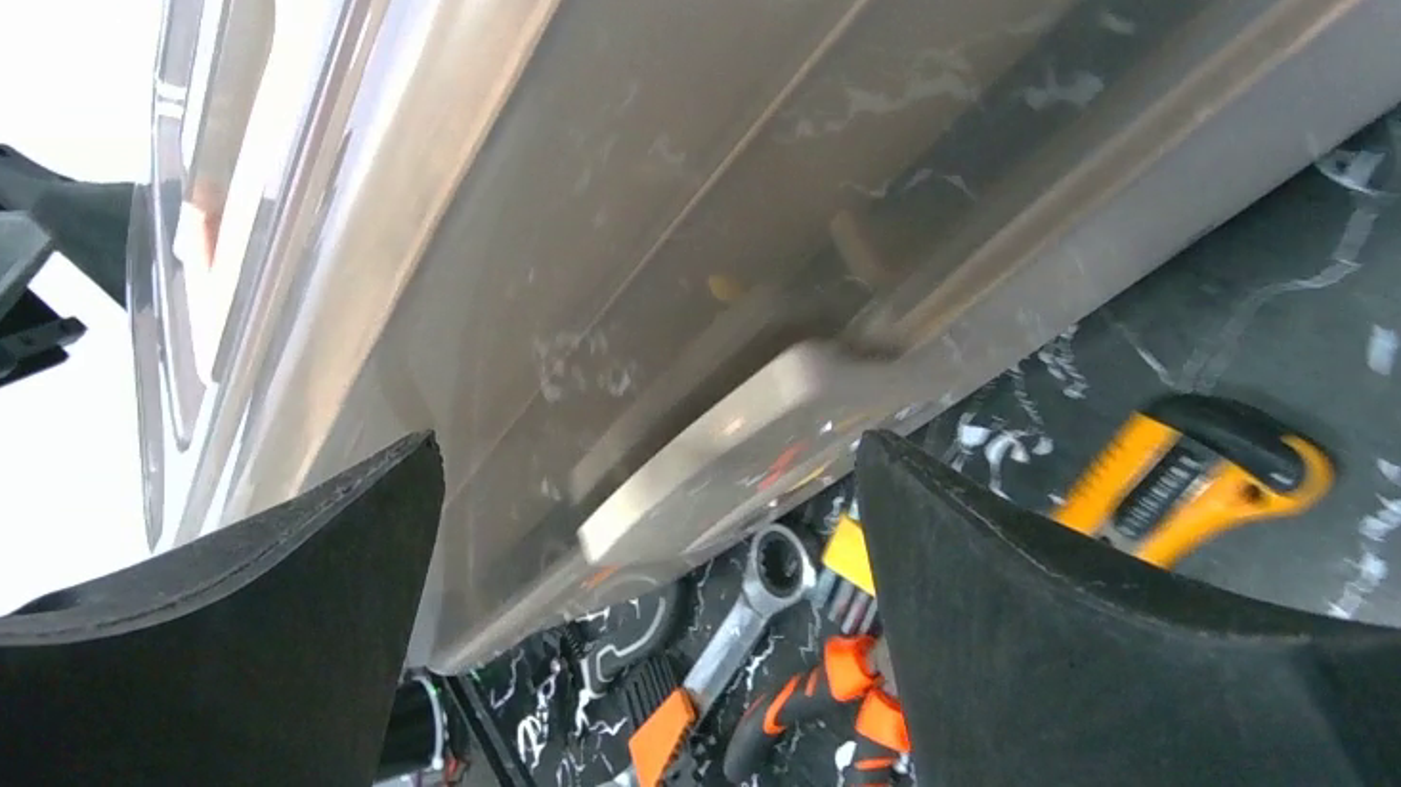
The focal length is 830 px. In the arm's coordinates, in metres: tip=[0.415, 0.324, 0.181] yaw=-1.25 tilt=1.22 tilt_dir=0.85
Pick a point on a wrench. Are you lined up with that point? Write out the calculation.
Wrench: at (744, 604)
Where the gripper would land, going straight down: (1068, 417)
Offset right in the image: about -0.145 m
Offset up in the image: about -0.082 m
Image right, in the arm's axes = (cos(yaw), sin(yaw)) = (cos(-1.25), sin(-1.25)) = (0.315, -0.949)
Image up, in the arm's axes = (-sin(yaw), cos(yaw)) = (0.949, 0.315)
Move = offset right * image right + offset up * image up = -0.145 * (0.315, -0.949) + (-0.082) * (0.949, 0.315) = (-0.123, 0.112) m
Target = tip + move = (0.415, 0.324) + (-0.123, 0.112) = (0.292, 0.436) m
Distance to move = sqrt((-0.123)^2 + 0.112^2) = 0.166 m
Lined up (within 0.02 m)? 0.166 >= 0.02, so no
